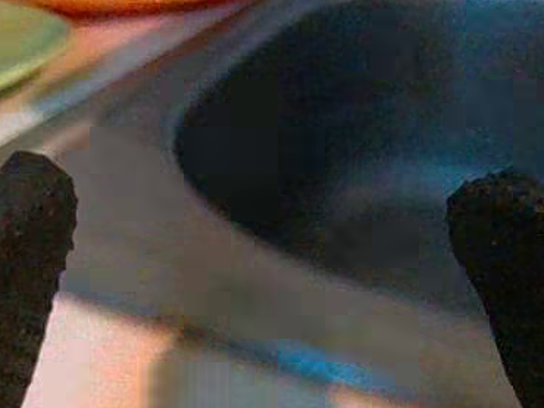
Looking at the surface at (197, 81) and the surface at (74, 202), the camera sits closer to the surface at (74, 202).
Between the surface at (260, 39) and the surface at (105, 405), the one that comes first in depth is the surface at (105, 405).
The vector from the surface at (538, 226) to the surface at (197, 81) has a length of 8.7 inches.
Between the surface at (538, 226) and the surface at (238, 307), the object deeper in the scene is the surface at (238, 307).
